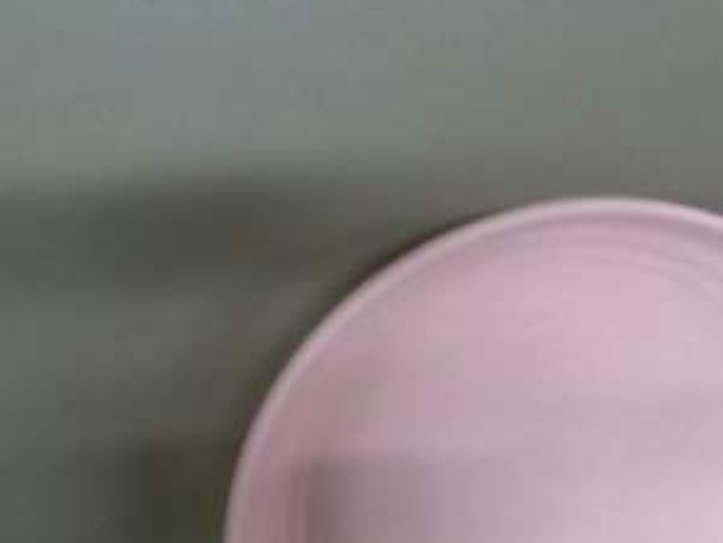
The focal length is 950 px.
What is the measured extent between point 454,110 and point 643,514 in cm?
13.9

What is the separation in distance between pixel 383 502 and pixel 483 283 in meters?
0.073

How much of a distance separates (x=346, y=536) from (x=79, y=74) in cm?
15.3

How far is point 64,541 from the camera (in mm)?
273

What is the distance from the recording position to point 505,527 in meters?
0.288

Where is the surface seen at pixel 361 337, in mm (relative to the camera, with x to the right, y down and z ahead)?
(0, 18, 264)

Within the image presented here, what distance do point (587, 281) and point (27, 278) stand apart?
0.155 metres

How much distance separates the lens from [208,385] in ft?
0.879

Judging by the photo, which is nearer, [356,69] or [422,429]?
[356,69]

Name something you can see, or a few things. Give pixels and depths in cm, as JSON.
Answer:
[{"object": "pink plate", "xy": [568, 480], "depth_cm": 28.7}]

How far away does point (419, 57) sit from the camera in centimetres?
25.4

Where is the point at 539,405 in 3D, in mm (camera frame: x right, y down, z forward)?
(53, 40, 280)

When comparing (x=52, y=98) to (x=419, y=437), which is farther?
(x=419, y=437)

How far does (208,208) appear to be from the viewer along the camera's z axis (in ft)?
0.840

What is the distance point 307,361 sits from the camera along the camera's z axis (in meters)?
0.257

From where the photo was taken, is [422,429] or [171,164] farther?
[422,429]

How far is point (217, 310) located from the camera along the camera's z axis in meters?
0.263

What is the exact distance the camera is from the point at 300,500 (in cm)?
27.7
